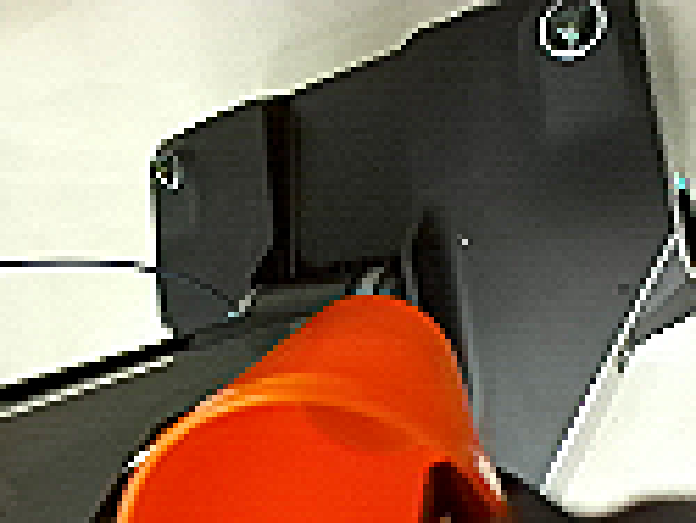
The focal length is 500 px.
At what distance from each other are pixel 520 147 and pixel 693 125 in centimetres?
31.3

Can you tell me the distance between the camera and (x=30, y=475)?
0.709 feet

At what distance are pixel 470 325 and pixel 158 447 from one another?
0.380 metres

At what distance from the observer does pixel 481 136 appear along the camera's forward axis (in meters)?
0.470

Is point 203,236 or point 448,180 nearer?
point 448,180

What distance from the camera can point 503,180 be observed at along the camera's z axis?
1.497 ft

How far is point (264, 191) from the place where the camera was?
63.5 cm

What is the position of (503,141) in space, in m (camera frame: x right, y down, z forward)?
(0.145, -0.112, 0.458)

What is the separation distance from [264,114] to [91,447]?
489 millimetres

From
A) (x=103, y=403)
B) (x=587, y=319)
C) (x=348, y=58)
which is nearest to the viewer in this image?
(x=103, y=403)

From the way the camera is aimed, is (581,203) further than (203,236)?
No

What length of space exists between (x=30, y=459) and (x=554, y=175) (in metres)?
0.411

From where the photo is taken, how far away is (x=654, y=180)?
15.28 inches

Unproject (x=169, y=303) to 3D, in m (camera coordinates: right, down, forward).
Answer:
(-0.252, 0.060, 0.741)

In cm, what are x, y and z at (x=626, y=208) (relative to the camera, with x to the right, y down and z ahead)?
(23.1, -4.4, 39.9)

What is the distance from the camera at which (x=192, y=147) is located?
71.3 cm

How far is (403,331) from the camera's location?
165 millimetres

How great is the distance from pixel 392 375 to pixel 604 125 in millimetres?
380

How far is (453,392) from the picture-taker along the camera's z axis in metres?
0.139

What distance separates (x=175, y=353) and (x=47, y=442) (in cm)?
9.7

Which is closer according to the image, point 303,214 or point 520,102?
point 520,102

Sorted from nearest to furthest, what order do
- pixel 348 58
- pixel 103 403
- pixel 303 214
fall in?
pixel 103 403
pixel 303 214
pixel 348 58

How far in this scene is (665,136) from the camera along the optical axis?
392 mm
